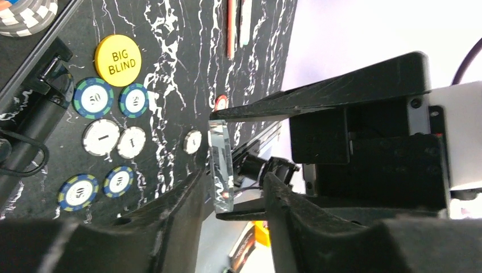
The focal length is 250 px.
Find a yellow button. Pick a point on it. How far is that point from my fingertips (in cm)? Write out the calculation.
Where the fingertips would meet: pixel (232, 168), depth ≈ 14.9 cm
Yellow button: pixel (117, 52), depth ≈ 24.0 cm
Forward = object depth − fingertip depth = 24.0 − 14.9 = 9.1 cm
Right of the fingertips ≈ -11.4 cm
Down from the fingertips ≈ -10.3 cm
Straight-line distance = √(forward² + right² + down²) = √(9.1² + (-11.4)² + (-10.3)²) = 17.9 cm
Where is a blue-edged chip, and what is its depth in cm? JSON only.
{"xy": [79, 189], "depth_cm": 25.0}
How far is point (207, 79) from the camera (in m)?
0.399
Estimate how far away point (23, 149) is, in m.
0.175
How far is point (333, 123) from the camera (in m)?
0.171
